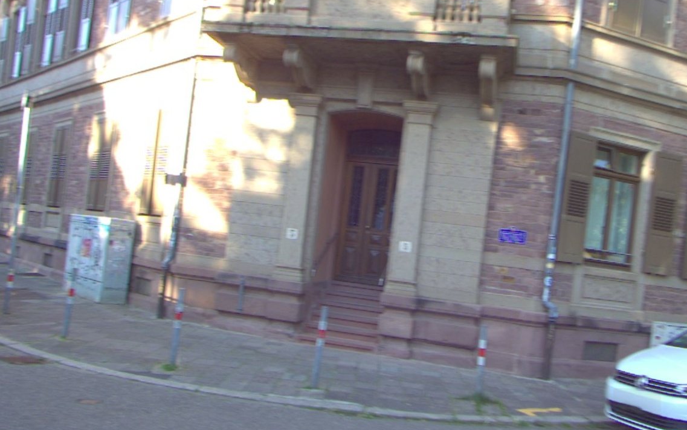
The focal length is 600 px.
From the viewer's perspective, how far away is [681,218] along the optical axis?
9.97 m

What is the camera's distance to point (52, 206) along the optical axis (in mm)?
16174

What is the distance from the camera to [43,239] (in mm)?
16362

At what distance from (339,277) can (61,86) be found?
989 cm

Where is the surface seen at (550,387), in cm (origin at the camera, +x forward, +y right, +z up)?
(849, 309, -248)

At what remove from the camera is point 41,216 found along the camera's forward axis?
16.8 meters

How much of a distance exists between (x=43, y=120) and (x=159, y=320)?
30.7ft

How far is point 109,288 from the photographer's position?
1191 centimetres

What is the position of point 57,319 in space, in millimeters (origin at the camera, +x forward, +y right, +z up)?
(10169, -4664, -1658)

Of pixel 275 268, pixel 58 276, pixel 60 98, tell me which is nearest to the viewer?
pixel 275 268

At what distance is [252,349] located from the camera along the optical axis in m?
9.12

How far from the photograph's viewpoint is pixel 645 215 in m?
9.77

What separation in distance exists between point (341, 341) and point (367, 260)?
2.01 metres

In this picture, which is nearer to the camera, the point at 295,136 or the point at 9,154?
the point at 295,136

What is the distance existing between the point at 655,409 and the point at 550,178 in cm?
439

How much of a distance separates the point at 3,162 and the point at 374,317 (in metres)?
15.0

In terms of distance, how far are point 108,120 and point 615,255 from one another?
11.1 metres

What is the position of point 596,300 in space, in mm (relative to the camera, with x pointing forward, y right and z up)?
(9495, 4197, -1360)

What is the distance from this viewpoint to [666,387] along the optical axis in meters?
5.73

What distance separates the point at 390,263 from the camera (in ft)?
32.3

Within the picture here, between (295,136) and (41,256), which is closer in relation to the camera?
(295,136)

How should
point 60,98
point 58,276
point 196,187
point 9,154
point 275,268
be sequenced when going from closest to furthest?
point 275,268
point 196,187
point 58,276
point 60,98
point 9,154

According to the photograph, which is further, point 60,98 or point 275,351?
point 60,98
